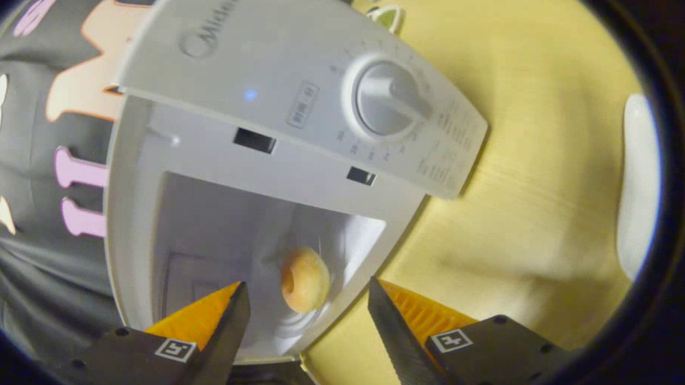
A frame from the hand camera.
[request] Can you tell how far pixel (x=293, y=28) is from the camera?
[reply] 89 mm
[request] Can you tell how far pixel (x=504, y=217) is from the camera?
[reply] 195 mm
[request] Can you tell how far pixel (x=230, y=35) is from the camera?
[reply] 77 mm
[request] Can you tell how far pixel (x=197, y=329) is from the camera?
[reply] 76 mm
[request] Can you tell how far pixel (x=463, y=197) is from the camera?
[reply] 235 mm
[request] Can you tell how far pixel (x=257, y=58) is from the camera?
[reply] 89 mm
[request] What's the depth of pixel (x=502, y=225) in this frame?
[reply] 194 mm
